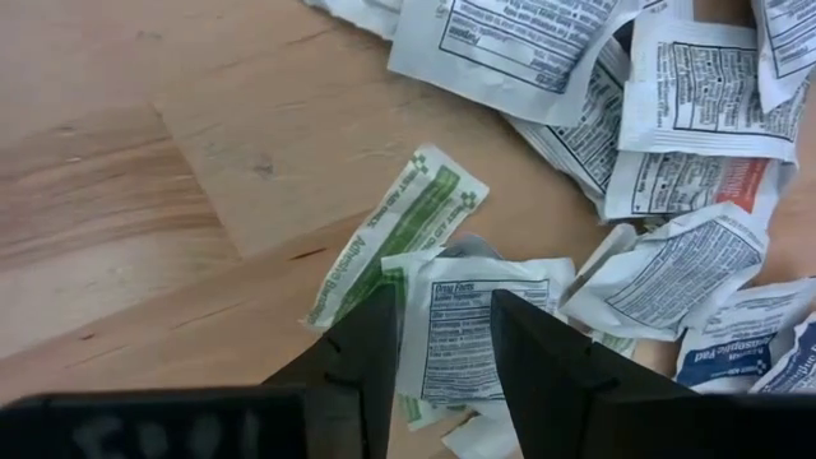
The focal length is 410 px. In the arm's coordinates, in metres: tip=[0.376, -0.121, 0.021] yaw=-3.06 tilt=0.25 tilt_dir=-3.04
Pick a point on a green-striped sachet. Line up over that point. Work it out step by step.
Green-striped sachet: pixel (397, 236)
Going straight down, the gripper lands at: (443, 296)
Offset right in the picture ≈ -0.012 m
Offset up in the picture ≈ 0.017 m
Picture right, in the arm's axes = (cos(yaw), sin(yaw)) = (cos(-3.06), sin(-3.06)) = (-0.997, -0.082)
Picture up, in the arm's axes = (-sin(yaw), cos(yaw)) = (0.082, -0.997)
Move = offset right × picture right + offset up × picture up = -0.012 × (-0.997, -0.082) + 0.017 × (0.082, -0.997) = (0.013, -0.016) m
Goal = tip + move = (0.376, -0.121) + (0.013, -0.016) = (0.389, -0.137) m
Distance to move = √(0.013² + (-0.016)²) = 0.021 m
Lined up to begin with (within 0.02 m)? 0.021 ≥ 0.02, so no
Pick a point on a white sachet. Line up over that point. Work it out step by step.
White sachet: pixel (458, 334)
Going straight down, the gripper lands at: (443, 296)
Offset right in the picture ≈ 0.004 m
Offset up in the picture ≈ -0.012 m
Picture right, in the arm's axes = (cos(yaw), sin(yaw)) = (cos(-3.06), sin(-3.06)) = (-0.997, -0.082)
Picture up, in the arm's axes = (-sin(yaw), cos(yaw)) = (0.082, -0.997)
Move = offset right × picture right + offset up × picture up = 0.004 × (-0.997, -0.082) + (-0.012) × (0.082, -0.997) = (-0.005, 0.012) m
Goal = tip + move = (0.376, -0.121) + (-0.005, 0.012) = (0.371, -0.109) m
Distance to move = √((-0.005)² + 0.012²) = 0.013 m
Lined up to begin with (within 0.02 m)? 0.013 < 0.02, so yes
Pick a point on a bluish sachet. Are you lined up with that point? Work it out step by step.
Bluish sachet: pixel (746, 361)
Going straight down, the gripper lands at: (443, 296)
Offset right in the picture ≈ 0.111 m
Offset up in the picture ≈ -0.037 m
Picture right, in the arm's axes = (cos(yaw), sin(yaw)) = (cos(-3.06), sin(-3.06)) = (-0.997, -0.082)
Picture up, in the arm's axes = (-sin(yaw), cos(yaw)) = (0.082, -0.997)
Move = offset right × picture right + offset up × picture up = 0.111 × (-0.997, -0.082) + (-0.037) × (0.082, -0.997) = (-0.114, 0.028) m
Goal = tip + move = (0.376, -0.121) + (-0.114, 0.028) = (0.262, -0.093) m
Distance to move = √((-0.114)² + 0.028²) = 0.117 m
Lined up (within 0.02 m)? 0.117 ≥ 0.02, so no
